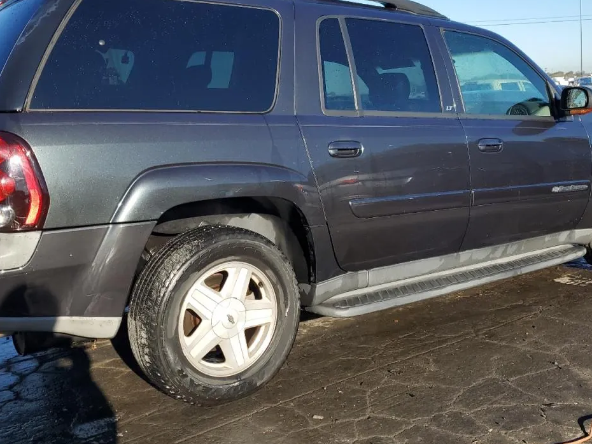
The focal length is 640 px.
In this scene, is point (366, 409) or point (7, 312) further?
point (366, 409)

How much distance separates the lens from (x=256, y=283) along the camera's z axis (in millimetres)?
3119

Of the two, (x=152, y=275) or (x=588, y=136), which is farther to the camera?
(x=588, y=136)

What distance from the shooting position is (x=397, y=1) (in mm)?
3961

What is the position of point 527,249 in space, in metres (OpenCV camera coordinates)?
(1.56, 0.18, 4.42)

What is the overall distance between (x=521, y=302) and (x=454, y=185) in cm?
127

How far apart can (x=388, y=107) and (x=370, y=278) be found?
957mm

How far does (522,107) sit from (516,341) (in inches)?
63.4

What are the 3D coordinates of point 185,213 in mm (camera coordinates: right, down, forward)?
(-509, -39, 2938)

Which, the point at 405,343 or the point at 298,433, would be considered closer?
the point at 298,433

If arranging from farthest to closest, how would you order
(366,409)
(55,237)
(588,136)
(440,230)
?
1. (588,136)
2. (440,230)
3. (366,409)
4. (55,237)

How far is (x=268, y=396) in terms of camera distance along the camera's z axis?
3.14m

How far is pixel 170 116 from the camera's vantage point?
277 cm

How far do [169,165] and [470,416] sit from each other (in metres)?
1.71

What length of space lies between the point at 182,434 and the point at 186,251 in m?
0.78

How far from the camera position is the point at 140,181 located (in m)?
2.62

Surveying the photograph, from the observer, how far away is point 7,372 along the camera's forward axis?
354 cm

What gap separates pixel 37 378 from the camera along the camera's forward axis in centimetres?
342

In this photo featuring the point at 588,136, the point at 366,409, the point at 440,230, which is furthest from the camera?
the point at 588,136

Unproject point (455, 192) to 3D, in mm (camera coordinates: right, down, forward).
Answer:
(925, -176, 3757)

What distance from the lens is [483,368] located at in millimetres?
3395

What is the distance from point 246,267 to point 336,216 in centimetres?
56

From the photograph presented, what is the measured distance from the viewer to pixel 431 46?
12.9 feet
